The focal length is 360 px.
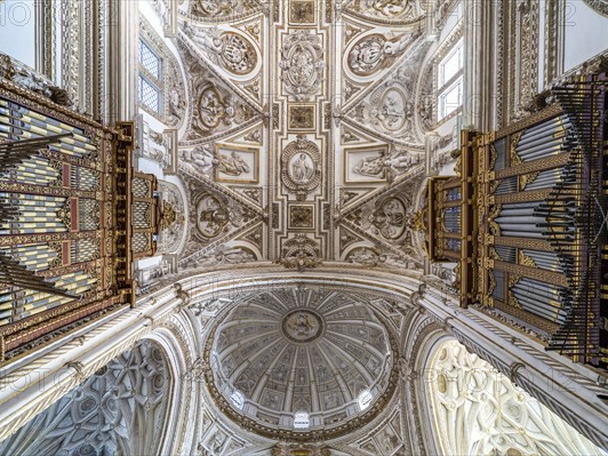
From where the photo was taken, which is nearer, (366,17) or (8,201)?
(8,201)

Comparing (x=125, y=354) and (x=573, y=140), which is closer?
(x=573, y=140)

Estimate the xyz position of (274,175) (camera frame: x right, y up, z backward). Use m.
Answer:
(-1.66, 2.99, -20.46)

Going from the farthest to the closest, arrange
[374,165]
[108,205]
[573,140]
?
1. [374,165]
2. [108,205]
3. [573,140]

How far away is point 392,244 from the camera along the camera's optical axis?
758 inches

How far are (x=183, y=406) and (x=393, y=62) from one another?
66.1ft

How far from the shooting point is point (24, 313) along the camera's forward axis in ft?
26.0

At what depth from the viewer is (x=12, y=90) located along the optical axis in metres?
7.53

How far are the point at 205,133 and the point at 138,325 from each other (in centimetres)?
1137

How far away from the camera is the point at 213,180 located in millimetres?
19219

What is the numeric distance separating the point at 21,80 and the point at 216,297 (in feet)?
38.7

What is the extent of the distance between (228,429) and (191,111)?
1697 centimetres

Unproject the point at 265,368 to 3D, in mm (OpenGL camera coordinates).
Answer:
(-2360, -8665, -22165)

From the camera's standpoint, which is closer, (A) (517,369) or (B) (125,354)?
(A) (517,369)

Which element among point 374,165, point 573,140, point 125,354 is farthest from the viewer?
point 374,165

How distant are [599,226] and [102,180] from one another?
40.8ft

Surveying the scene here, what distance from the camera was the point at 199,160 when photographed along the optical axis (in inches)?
725

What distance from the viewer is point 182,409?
55.5ft

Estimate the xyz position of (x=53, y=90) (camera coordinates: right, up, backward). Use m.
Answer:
(-6.46, 3.53, -9.24)

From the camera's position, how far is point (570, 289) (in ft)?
24.2

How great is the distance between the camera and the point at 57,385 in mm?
7542

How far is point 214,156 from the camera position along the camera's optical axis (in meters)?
19.3

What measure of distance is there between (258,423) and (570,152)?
64.2ft
